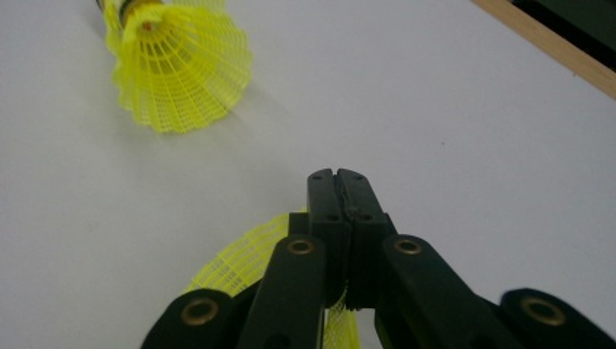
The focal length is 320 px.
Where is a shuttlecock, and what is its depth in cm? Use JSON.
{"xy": [176, 41], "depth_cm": 17.3}
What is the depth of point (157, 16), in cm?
14.2
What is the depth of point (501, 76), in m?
0.257
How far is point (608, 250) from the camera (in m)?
0.194
